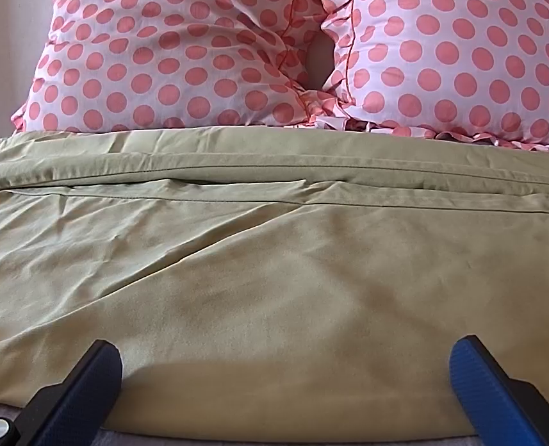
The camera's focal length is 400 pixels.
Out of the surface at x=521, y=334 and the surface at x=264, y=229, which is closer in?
The surface at x=521, y=334.
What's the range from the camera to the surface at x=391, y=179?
Approximately 252 mm.
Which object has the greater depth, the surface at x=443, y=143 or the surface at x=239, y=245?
The surface at x=443, y=143.
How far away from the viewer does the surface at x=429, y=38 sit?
Approximately 391 mm.
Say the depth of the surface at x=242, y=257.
Approximately 173 mm.
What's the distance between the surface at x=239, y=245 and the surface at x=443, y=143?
Approximately 254 mm.
